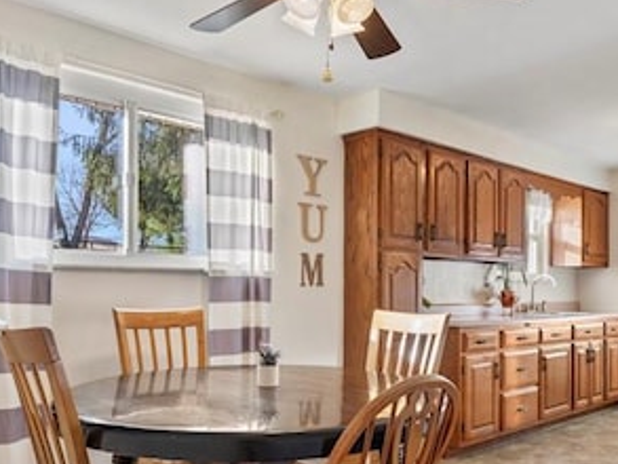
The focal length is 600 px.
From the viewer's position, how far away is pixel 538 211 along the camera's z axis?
210 inches

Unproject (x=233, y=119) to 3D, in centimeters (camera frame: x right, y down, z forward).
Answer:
(-41, -61, 344)

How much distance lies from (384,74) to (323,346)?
5.61 ft

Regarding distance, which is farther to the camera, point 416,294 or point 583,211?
point 583,211

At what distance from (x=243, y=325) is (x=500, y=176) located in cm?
256

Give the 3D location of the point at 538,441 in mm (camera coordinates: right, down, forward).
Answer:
(1697, 1549, 4181)

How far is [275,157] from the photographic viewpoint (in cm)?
371

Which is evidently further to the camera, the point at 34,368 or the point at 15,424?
the point at 15,424

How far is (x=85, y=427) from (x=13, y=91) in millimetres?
1793

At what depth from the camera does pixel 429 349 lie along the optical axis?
2393mm

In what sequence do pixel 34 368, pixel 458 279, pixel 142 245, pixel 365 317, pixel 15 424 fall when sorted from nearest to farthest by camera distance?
pixel 34 368 → pixel 15 424 → pixel 142 245 → pixel 365 317 → pixel 458 279

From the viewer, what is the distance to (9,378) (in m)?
2.56

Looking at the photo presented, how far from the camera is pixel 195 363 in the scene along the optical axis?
300cm

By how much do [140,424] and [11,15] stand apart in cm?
215

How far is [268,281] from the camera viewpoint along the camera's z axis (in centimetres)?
347

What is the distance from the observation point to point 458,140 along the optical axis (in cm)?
442

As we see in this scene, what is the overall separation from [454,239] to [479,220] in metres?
0.35

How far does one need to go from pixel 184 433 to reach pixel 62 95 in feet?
7.07

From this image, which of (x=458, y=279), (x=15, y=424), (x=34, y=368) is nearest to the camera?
(x=34, y=368)

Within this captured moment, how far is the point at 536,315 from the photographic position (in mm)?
4878

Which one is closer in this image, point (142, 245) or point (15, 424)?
point (15, 424)

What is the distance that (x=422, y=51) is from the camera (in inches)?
128

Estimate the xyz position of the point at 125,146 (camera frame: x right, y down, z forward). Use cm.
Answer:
(-93, -42, 321)
